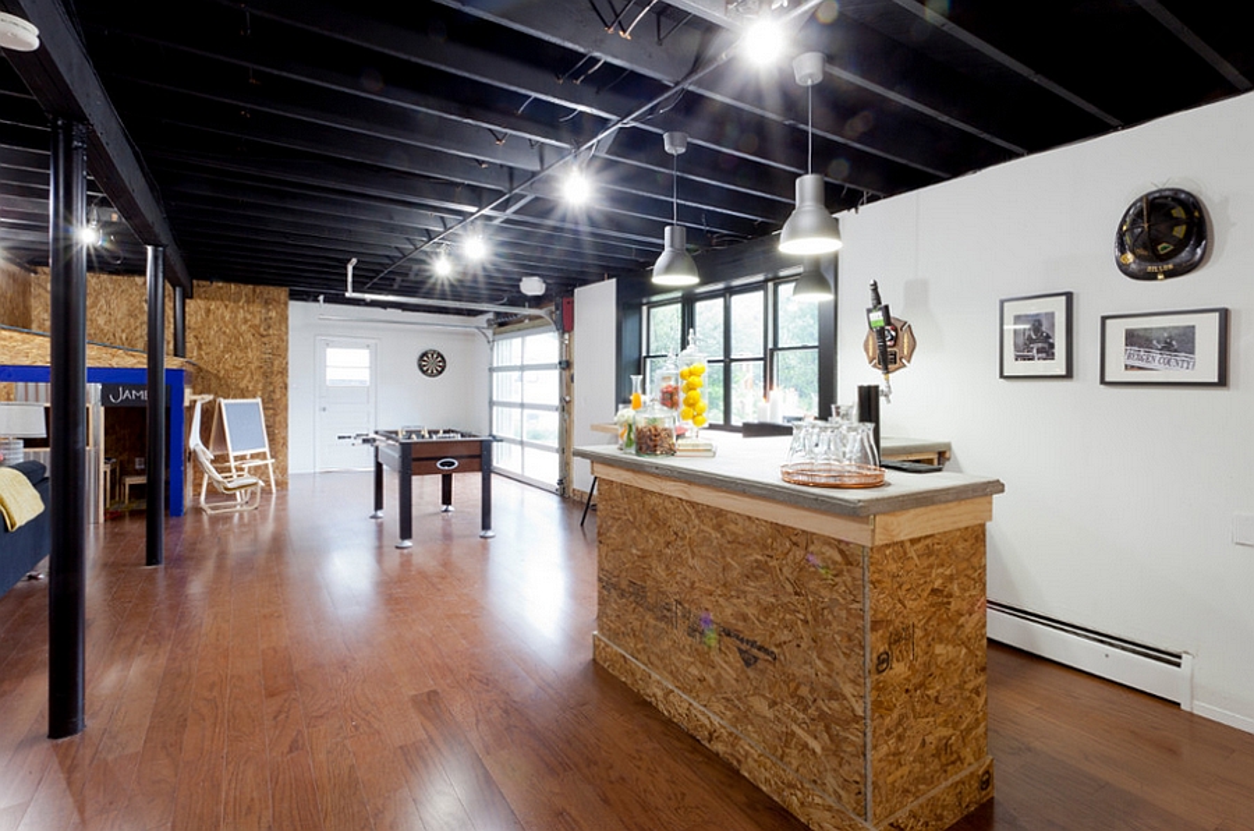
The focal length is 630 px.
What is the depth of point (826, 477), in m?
1.888
